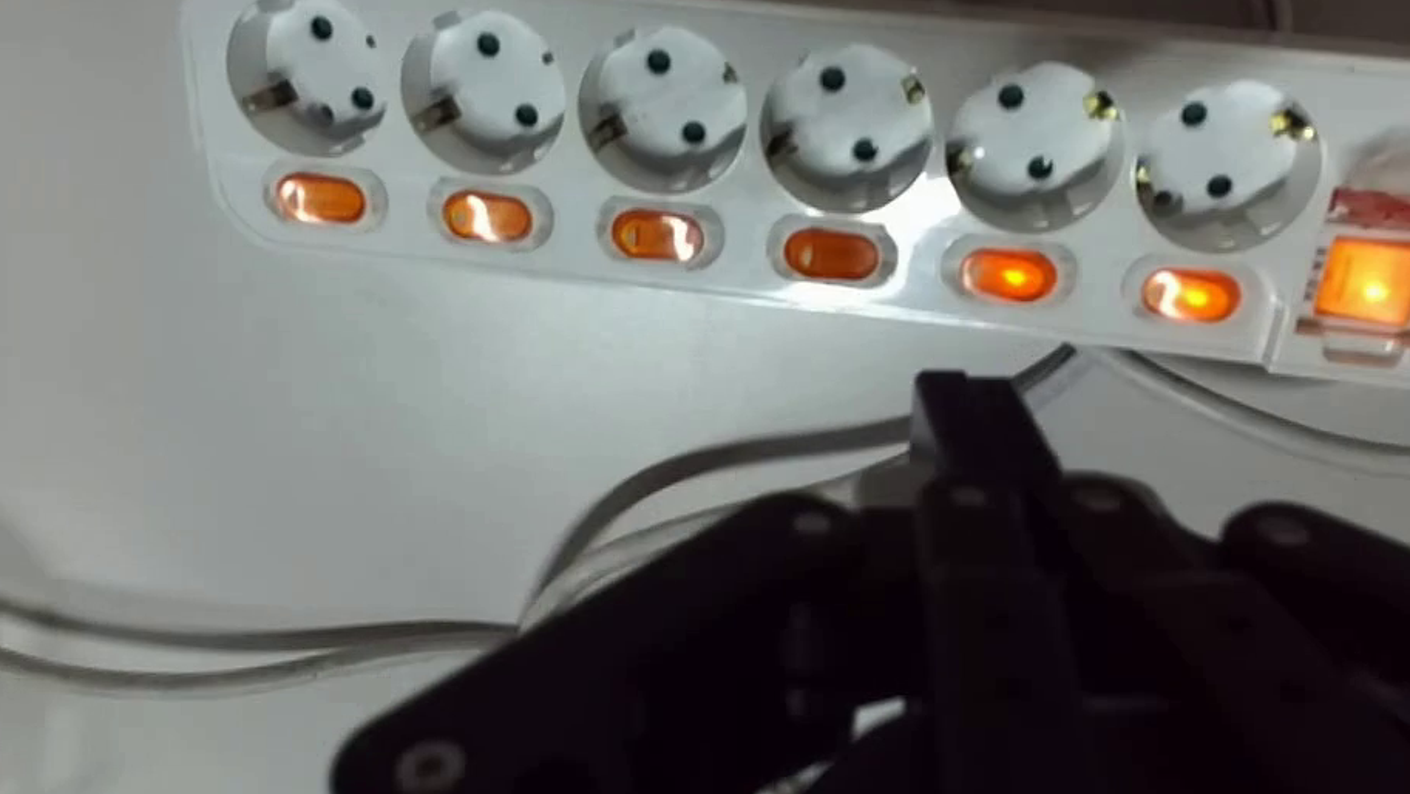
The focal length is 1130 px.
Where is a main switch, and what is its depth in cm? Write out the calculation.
Position in the image: (1373, 281)
Endpoints: (1363, 326), (1379, 239)
Apparent size = sqrt((1379 - 1363)^2 + (326 - 239)^2) = 88 px
Physical size ≈ 2.1 cm
Depth = focal length * physical size / apparent size = 1130 * 2.1 / 88 = 27.0 cm
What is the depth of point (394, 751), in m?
0.09
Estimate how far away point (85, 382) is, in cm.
34.7
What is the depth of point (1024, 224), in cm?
26.6
